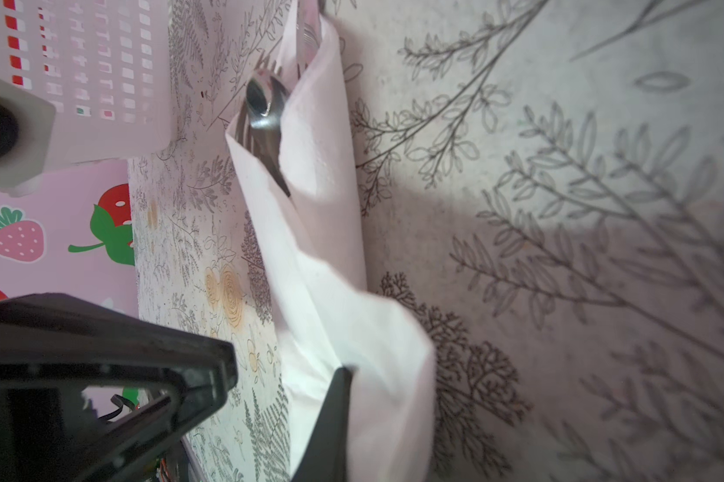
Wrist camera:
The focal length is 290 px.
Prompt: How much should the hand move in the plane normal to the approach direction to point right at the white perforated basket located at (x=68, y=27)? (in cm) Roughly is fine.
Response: left 19 centimeters, then up 11 centimeters

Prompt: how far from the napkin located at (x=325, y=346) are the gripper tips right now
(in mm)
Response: 15 millimeters

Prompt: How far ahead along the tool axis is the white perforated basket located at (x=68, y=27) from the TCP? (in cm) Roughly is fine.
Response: 17 centimeters

